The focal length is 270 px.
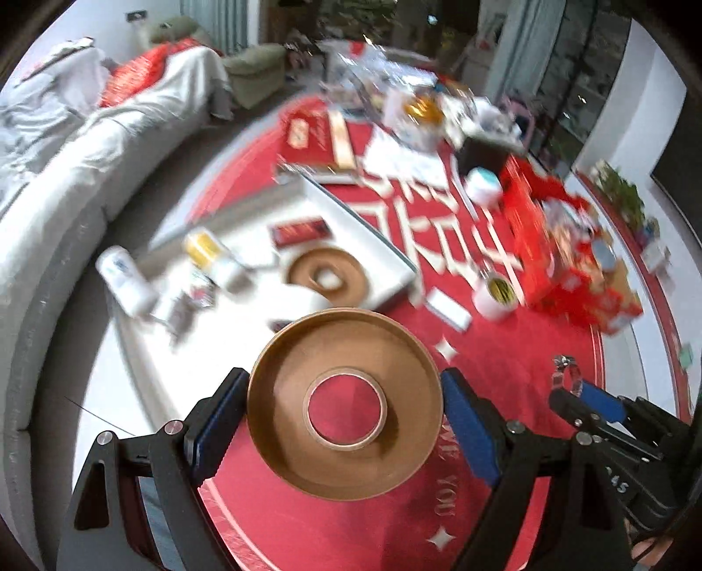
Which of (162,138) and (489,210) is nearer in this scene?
(489,210)

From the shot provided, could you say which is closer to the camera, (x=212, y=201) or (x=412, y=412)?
(x=412, y=412)

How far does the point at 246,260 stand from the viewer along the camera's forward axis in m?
0.276

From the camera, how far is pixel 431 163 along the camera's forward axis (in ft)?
1.512

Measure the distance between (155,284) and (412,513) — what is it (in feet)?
1.155

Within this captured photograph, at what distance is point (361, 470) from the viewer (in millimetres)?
103

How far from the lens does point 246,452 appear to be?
190mm

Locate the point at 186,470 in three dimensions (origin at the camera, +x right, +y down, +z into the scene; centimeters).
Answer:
(-4.3, 4.7, 5.4)

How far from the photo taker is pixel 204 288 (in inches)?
9.94

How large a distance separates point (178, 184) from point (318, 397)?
4.098 ft

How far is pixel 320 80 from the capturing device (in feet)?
7.305

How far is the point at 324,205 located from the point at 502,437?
32.5 cm

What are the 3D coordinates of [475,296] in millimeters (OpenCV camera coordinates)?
(155, -5, 293)

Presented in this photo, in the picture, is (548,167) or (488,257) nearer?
(488,257)

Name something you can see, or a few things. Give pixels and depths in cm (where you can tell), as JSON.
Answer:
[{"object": "brown plastic spool", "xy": [307, 422], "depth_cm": 10.7}, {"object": "grey sofa", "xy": [88, 154]}, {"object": "white tray", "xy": [373, 246], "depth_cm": 30.2}, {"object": "red table cover", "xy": [505, 378], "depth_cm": 24.8}, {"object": "hose clamp", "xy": [574, 376]}]

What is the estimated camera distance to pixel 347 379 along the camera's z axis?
0.771ft

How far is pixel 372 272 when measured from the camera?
30.0 cm

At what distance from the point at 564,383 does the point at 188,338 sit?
1.438ft
